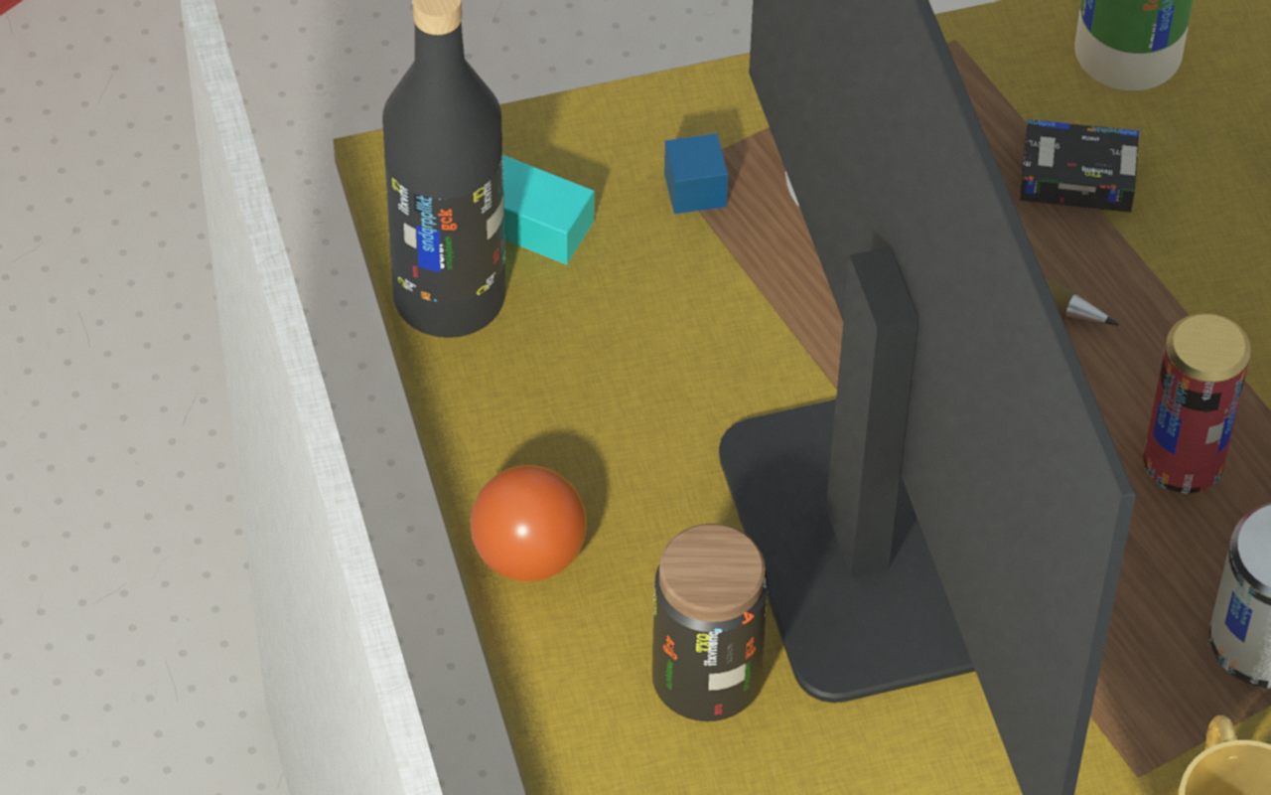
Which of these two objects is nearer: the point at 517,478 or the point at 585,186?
the point at 517,478

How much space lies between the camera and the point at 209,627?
134.72 inches

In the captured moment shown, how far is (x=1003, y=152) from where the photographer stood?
279.3cm

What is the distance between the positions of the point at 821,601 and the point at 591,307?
28.1 cm

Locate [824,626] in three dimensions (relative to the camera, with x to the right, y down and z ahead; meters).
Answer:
(0.120, 0.145, 2.556)

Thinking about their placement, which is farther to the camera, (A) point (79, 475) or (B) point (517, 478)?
(A) point (79, 475)

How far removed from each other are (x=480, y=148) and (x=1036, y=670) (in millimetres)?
527

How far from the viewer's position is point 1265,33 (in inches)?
112.56

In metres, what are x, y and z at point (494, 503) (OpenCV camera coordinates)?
(-0.089, 0.067, 2.539)

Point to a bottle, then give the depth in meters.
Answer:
(444, 183), 2.561 meters

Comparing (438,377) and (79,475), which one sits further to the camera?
(79,475)

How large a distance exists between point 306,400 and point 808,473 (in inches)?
14.07

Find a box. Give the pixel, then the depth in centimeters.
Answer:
(1079, 165), 275.5 centimeters

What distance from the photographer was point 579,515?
2550 millimetres

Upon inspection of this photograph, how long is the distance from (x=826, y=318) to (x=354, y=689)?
44.2 centimetres

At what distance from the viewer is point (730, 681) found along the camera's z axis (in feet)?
8.154

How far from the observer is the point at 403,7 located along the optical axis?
382.3 cm

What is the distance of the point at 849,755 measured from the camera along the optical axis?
2514 millimetres

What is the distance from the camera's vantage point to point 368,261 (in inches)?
107.98
